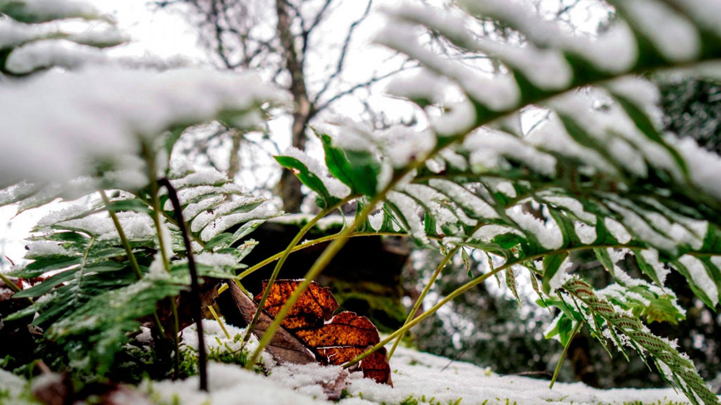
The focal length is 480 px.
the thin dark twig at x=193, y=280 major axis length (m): 0.084
